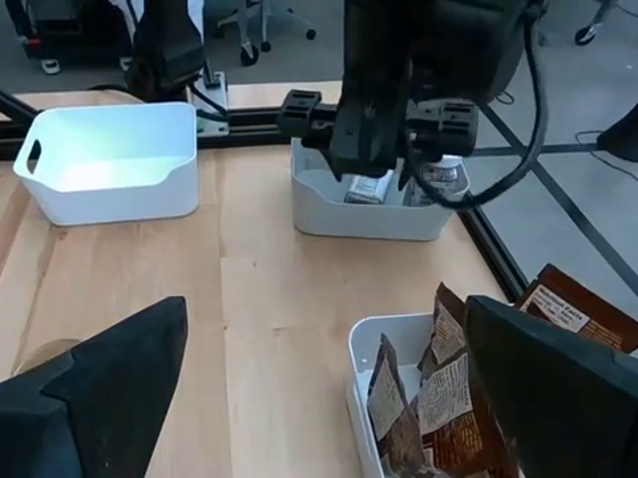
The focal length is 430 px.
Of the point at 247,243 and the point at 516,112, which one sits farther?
the point at 516,112

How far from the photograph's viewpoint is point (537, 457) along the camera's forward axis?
8.3cm

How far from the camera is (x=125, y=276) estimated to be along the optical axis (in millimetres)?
446

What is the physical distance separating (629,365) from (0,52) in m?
3.367

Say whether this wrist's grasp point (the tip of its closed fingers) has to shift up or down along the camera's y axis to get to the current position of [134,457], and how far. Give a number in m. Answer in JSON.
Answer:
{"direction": "down", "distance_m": 0.021}

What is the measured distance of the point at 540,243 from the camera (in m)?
1.761

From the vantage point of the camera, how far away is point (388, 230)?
19.80 inches

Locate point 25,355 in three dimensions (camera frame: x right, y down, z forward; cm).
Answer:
(-27.2, 10.8, 37.3)

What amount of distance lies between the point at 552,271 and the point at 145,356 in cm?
33.5

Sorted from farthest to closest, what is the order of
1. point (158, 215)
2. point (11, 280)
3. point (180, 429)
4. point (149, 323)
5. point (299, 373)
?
point (158, 215)
point (11, 280)
point (299, 373)
point (180, 429)
point (149, 323)

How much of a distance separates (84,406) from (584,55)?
3.801 m

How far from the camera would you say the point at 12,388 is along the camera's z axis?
57 millimetres

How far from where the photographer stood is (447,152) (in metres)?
0.397

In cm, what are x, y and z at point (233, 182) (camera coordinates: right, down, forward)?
(-11.6, -7.6, 56.9)

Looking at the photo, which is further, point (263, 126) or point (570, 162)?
point (570, 162)

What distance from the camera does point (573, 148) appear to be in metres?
2.268

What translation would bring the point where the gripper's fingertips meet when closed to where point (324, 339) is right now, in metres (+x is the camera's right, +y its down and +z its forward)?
(0.004, 0.078, 0.309)

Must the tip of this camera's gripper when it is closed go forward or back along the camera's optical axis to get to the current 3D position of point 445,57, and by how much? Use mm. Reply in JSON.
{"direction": "forward", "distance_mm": 198}

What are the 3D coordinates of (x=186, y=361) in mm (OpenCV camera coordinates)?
(-123, 114, 387)

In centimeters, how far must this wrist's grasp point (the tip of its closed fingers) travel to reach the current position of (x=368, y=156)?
25.7

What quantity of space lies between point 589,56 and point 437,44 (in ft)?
11.449

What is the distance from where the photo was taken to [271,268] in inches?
18.59

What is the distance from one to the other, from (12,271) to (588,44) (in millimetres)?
3888

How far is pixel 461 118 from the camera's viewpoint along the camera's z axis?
394 mm

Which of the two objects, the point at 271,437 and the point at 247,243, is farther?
the point at 247,243

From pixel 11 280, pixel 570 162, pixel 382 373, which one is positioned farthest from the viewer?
pixel 570 162

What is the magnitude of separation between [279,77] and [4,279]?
2352 millimetres
